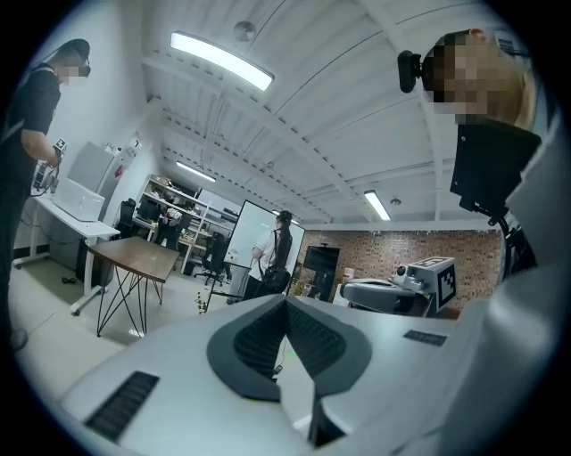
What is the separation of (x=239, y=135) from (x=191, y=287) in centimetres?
344.1

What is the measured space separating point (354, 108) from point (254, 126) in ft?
5.77

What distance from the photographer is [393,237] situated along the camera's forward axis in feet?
11.20

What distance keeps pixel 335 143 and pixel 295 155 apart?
3.029ft

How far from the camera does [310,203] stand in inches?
190.90

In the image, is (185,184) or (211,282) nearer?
(211,282)

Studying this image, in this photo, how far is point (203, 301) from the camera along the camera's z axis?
6.704 feet

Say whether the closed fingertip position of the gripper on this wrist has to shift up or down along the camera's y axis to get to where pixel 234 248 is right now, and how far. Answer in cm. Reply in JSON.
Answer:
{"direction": "down", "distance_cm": 31.1}

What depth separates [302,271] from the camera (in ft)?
17.03

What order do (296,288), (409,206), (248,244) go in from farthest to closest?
(296,288) > (409,206) > (248,244)

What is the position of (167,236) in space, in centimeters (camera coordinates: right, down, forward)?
(-272.7, 29.8, 242.7)

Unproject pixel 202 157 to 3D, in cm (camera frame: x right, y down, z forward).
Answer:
(-272.5, -211.4, 362.3)

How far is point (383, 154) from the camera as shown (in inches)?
76.68

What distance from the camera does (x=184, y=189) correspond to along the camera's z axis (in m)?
5.21

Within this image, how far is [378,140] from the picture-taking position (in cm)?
172.9

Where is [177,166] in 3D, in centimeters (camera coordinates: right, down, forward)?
(-414.9, -213.9, 395.5)

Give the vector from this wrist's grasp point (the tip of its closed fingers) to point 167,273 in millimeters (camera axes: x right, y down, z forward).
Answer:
(-979, 354, 717)

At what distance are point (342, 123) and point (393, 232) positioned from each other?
343.3 cm

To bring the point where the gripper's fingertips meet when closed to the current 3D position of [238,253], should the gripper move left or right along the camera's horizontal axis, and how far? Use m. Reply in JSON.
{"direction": "left", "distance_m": 0.749}

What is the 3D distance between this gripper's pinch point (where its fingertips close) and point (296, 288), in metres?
4.95

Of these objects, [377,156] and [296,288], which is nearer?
[377,156]

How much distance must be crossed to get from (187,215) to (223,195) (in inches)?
71.14

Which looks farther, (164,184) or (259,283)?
(164,184)

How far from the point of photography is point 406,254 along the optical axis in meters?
2.95

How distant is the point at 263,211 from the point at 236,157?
2112 millimetres

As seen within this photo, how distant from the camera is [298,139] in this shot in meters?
2.19

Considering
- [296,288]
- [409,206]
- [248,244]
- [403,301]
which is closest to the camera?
[403,301]
